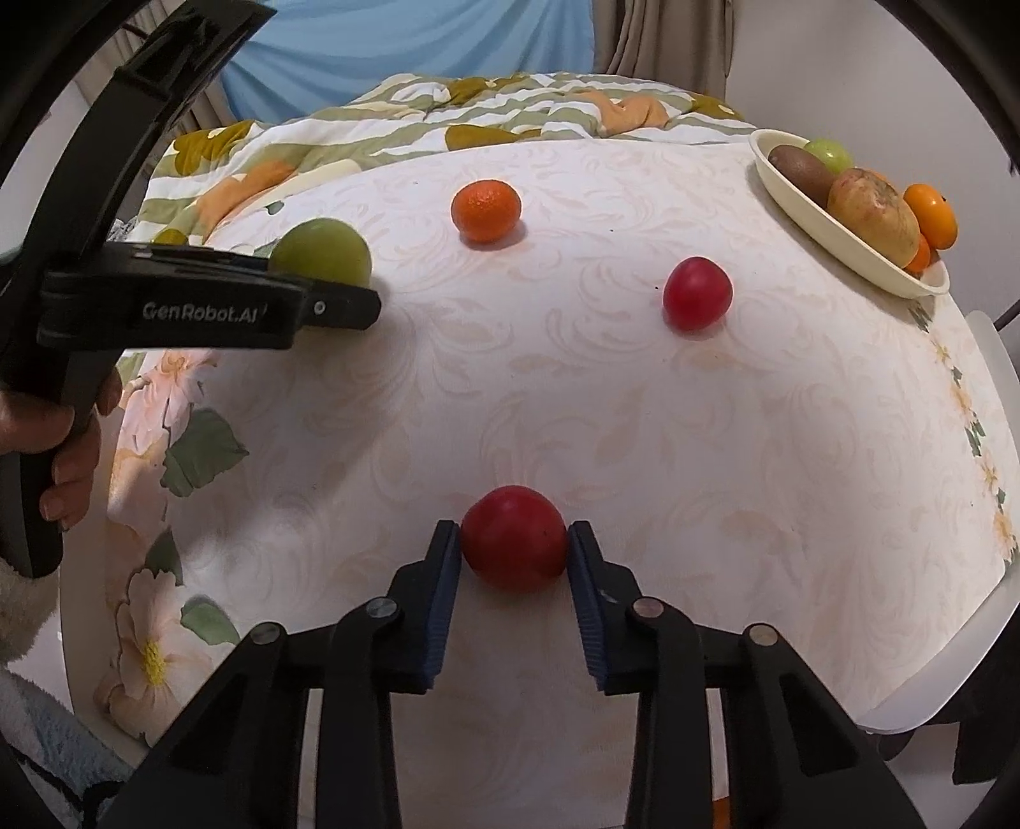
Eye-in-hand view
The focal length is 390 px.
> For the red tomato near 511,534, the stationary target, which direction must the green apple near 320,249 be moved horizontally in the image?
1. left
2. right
2
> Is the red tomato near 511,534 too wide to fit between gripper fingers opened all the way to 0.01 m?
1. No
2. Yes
2
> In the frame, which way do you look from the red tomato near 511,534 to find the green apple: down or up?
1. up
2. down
1
